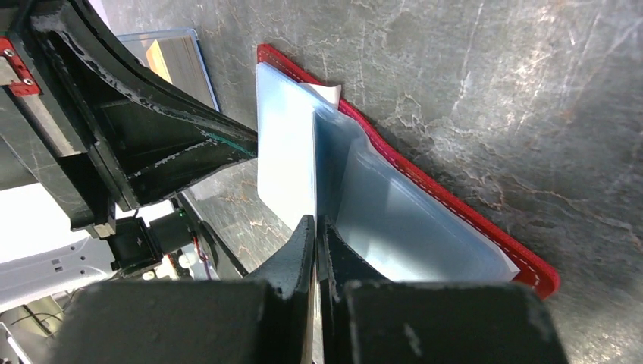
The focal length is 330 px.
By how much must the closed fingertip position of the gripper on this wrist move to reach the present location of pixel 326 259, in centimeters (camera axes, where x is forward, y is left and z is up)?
(-5.7, -0.3, -0.5)

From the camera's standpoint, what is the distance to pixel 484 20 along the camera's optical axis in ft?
0.263

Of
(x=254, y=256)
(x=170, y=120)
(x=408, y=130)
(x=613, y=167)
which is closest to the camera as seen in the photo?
(x=613, y=167)

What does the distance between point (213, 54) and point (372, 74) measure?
155 millimetres

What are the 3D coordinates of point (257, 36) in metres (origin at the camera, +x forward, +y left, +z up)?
(0.171, 0.033, 0.077)

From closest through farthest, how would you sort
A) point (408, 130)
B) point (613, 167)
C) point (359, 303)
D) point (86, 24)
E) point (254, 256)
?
point (359, 303) < point (613, 167) < point (408, 130) < point (86, 24) < point (254, 256)

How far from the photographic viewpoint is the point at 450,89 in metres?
0.095

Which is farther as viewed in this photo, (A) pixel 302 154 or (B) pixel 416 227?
(A) pixel 302 154

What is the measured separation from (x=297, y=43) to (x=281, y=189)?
0.082m

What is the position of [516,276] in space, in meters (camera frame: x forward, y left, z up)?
(0.096, -0.058, -0.028)

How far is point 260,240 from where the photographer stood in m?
0.304

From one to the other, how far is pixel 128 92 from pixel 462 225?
0.466ft

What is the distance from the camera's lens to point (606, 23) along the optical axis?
0.207 ft

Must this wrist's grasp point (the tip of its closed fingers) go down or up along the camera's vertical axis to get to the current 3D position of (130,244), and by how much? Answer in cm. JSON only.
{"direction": "down", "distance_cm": 7.6}

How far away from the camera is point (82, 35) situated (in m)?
0.125

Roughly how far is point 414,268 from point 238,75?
15.7 cm

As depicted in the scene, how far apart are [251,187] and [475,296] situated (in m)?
0.246

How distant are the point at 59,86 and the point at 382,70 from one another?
0.394 feet

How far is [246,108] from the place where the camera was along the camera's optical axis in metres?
0.218

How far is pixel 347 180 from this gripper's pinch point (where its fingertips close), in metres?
0.024

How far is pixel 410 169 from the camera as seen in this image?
11.6 cm

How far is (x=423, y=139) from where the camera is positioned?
109 mm

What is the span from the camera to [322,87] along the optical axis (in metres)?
0.137

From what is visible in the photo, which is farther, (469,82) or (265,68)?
(265,68)

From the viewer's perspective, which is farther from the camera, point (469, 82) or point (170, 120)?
point (170, 120)

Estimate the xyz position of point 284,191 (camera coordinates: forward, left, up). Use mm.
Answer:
(191, 20, -5)

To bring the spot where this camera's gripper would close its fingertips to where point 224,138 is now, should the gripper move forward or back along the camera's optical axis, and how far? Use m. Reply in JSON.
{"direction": "forward", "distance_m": 0.040}
